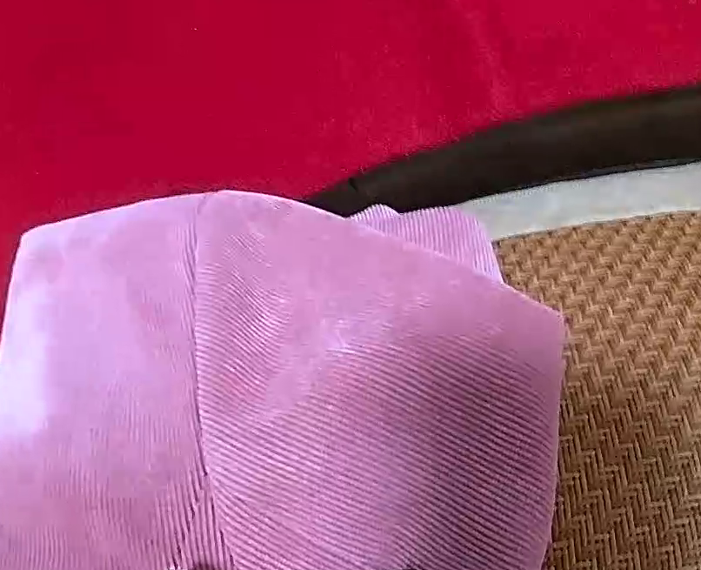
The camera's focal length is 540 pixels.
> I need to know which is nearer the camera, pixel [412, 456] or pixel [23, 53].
pixel [412, 456]
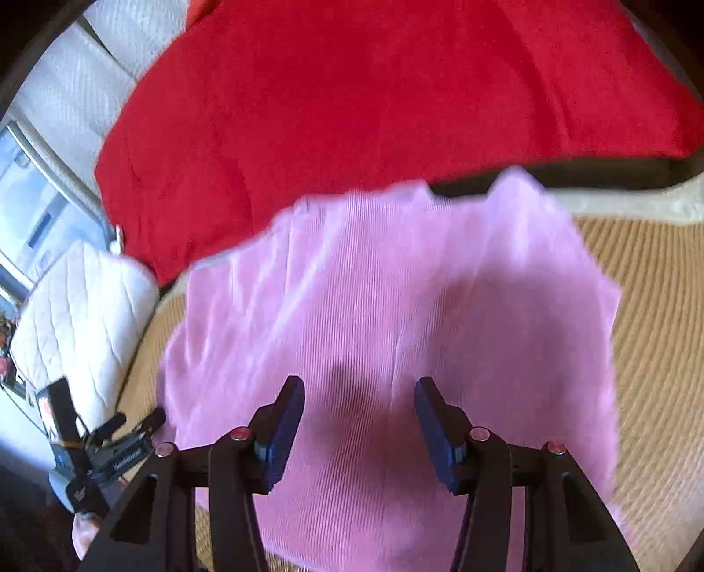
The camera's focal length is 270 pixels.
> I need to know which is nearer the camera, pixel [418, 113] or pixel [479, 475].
pixel [479, 475]
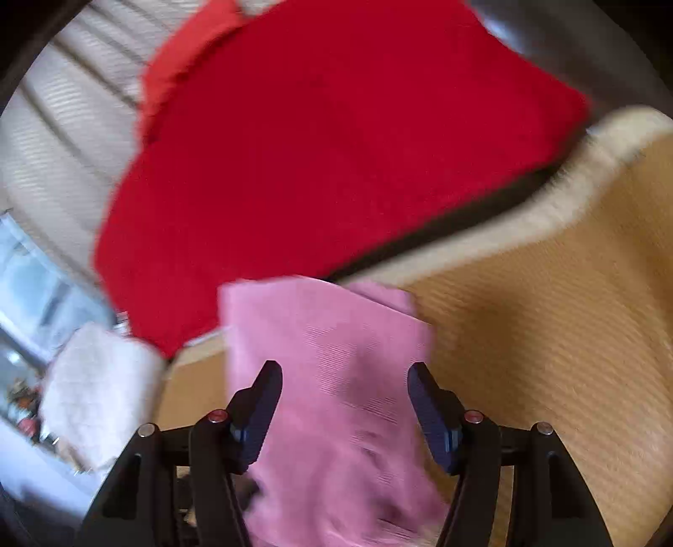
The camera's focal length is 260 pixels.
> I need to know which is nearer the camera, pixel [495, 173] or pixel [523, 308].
pixel [523, 308]
